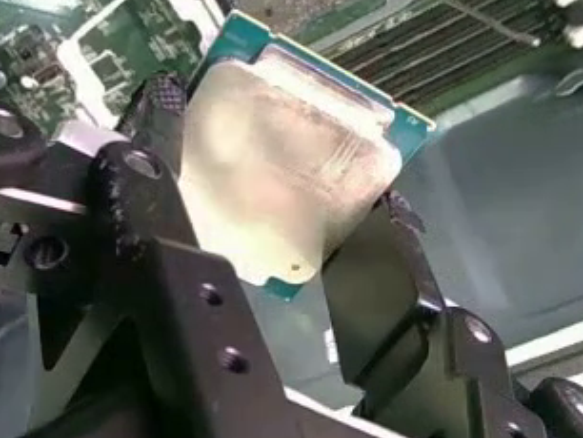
Which has the larger distance to the camera, the spot at 71,286 or the spot at 277,120? Reply in plain English.
It would be the spot at 277,120.

What's the distance between the spot at 71,286 and the spot at 351,23? No need to be exact. Reply in plain English.
Around 23 cm.

Camera-to-spot at 515,358 range? No need to be exact. Reply in plain English.
I'd say 22 cm.

camera to the spot at 559,12 distance pls
No need to be exact. Reply in plain English.
31 cm.

Tell me if the spot at 86,233 is beyond 20 cm from the camera. (Y/N)
N.

17 cm: is the spot at 6,400 farther than that from the camera? (Y/N)
Y.

How far is the spot at 351,23 from where the picture was taken? No need to be exact. Reply in plain English.
Estimated at 31 cm.

